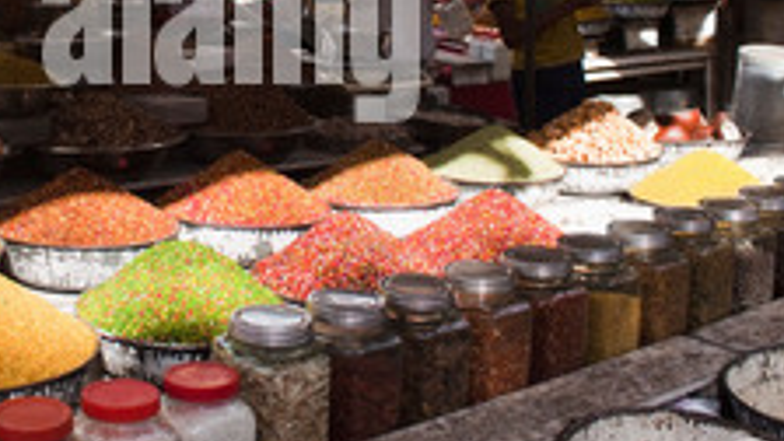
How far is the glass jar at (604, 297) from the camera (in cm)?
177.3
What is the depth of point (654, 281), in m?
1.852
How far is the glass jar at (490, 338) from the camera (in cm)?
159.9
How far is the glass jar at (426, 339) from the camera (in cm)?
152.1
